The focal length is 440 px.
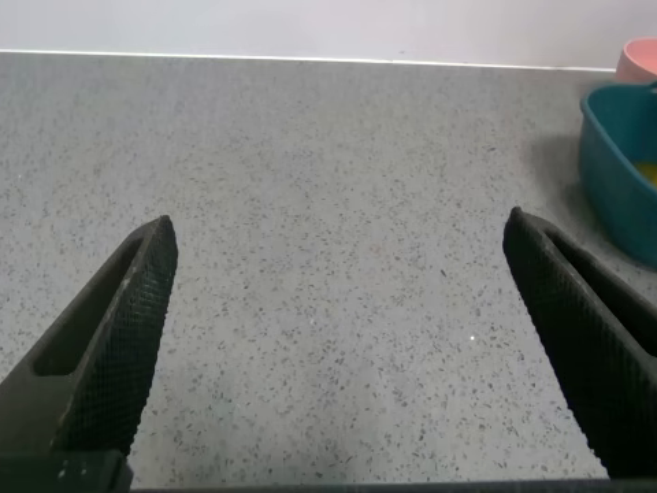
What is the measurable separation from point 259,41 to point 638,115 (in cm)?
45.2

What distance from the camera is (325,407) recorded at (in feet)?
0.872

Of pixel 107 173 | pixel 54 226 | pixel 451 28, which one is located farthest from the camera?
pixel 451 28

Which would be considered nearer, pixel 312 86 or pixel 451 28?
pixel 312 86

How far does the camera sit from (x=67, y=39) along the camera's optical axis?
1.865 feet

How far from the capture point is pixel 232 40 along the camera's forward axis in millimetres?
589

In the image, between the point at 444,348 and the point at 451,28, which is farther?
the point at 451,28

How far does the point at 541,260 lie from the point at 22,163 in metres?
0.459

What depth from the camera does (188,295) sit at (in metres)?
0.314

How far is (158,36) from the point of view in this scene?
0.577 metres

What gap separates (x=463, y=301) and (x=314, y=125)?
0.263 meters

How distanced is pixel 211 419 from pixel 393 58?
54.5 cm

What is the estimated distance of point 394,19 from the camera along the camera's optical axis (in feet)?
1.932

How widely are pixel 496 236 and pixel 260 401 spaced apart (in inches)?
9.58

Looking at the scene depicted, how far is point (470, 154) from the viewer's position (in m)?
0.473

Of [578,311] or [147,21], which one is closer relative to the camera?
[578,311]

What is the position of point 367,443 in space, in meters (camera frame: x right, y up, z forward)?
(0.022, -0.112, 0.254)

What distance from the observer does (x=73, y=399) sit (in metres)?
0.068

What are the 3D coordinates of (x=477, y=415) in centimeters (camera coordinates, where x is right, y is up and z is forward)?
(9.0, -10.2, 27.1)

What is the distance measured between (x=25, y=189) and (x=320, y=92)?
0.338 meters

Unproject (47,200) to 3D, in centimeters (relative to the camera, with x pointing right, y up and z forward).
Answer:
(-24.5, 4.0, 37.1)

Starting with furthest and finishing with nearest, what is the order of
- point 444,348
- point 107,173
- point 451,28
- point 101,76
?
1. point 451,28
2. point 101,76
3. point 107,173
4. point 444,348

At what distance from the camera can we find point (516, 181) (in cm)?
44.5
